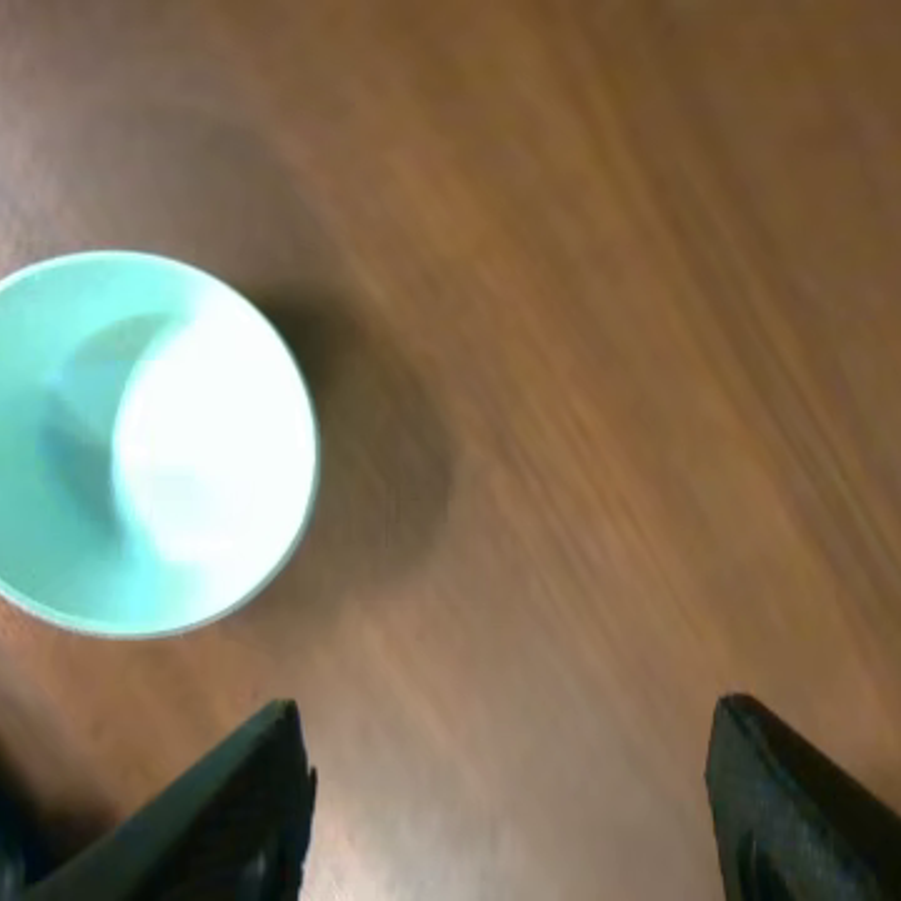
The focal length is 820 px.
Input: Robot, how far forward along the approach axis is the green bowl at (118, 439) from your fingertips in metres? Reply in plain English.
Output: The green bowl: 0.184 metres.
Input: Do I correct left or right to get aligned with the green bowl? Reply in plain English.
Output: left
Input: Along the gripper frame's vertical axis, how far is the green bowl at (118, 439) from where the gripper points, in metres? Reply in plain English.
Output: Go 0.048 metres down.
